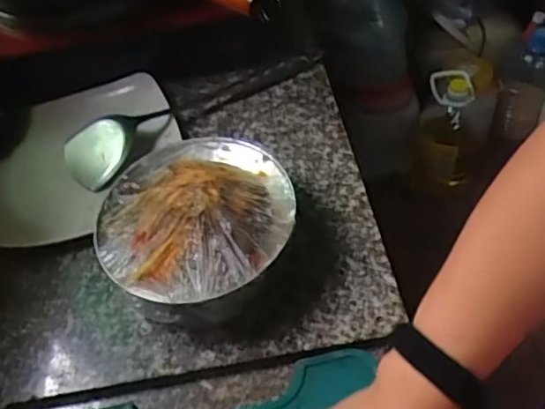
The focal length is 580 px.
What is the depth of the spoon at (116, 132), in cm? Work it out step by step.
Edges: (85, 189), (314, 57)
Real size across the view ~ 33.5 cm
Size in the image = sqrt((314 - 85)**2 + (189 - 57)**2) = 264 px
Distance = focal length * real size / size in the image = 580 * 33.5 / 264 = 73.6 cm
